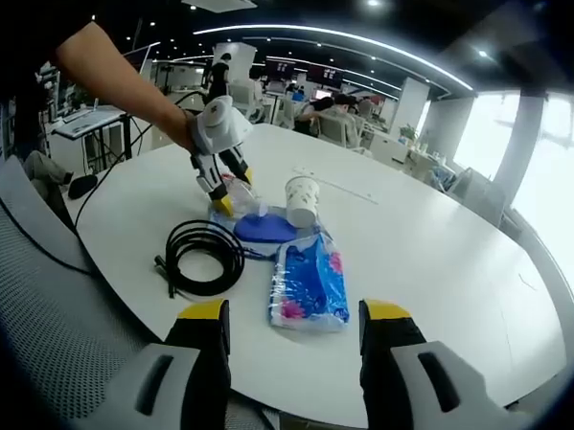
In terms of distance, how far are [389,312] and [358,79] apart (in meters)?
6.000

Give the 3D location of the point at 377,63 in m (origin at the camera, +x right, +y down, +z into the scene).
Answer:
(2.358, -4.053, 3.871)

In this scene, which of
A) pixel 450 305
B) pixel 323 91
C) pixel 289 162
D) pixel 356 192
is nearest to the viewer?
pixel 450 305

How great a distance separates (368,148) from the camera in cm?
285.3

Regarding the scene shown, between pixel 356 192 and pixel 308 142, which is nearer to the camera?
pixel 356 192

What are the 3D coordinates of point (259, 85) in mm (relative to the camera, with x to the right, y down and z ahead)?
(-440, -1978, 2625)

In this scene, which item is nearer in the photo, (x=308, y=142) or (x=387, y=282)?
(x=387, y=282)

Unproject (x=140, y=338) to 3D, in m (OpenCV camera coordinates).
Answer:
(-0.171, 0.142, 0.154)

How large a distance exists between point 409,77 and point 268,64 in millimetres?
3800

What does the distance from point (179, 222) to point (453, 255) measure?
2.268ft

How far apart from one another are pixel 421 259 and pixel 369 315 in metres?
0.406

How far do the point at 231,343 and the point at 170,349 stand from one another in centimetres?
16.3

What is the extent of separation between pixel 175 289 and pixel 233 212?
177mm

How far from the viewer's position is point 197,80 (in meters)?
4.249

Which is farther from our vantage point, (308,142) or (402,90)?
(402,90)

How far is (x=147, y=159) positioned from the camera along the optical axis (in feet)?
1.677

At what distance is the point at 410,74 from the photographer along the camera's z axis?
3.595 meters

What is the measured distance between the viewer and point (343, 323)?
225 mm

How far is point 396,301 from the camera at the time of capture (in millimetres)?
280

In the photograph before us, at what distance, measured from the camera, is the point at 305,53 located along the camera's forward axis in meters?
4.260

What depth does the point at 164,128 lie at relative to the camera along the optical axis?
248mm

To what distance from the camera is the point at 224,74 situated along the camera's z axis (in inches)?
109.69

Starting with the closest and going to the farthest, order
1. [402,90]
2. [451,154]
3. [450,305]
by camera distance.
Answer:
1. [450,305]
2. [451,154]
3. [402,90]
